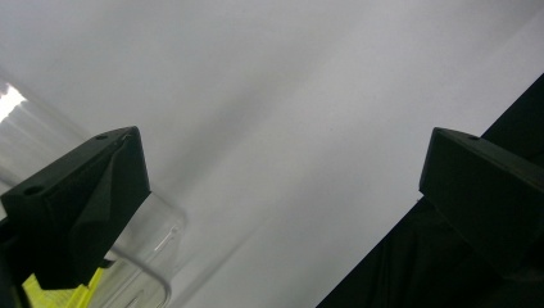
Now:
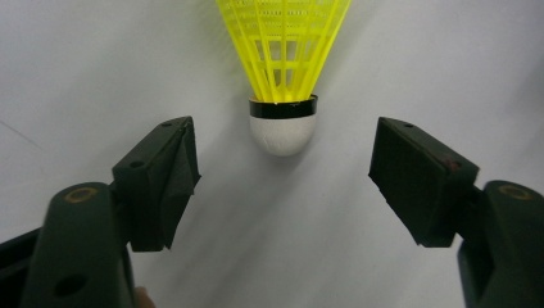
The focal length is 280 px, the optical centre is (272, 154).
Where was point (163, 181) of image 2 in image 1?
on the gripper
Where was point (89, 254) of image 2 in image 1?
on the gripper
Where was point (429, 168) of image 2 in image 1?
on the gripper
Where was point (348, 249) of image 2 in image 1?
[353, 30]
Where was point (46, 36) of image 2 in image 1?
out of view
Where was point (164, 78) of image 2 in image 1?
out of view
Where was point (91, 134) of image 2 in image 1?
out of view
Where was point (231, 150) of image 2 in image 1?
out of view
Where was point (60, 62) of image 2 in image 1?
out of view
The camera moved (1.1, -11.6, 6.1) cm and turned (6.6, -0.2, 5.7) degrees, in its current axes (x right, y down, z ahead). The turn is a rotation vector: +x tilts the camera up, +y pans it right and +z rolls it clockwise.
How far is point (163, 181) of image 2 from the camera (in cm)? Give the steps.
In image 1: it moves with the camera, so can't triangulate
Depth by eye ≈ 7.6 cm
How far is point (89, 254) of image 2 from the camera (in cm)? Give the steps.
In image 1: it moves with the camera, so can't triangulate
Depth by eye ≈ 5.2 cm
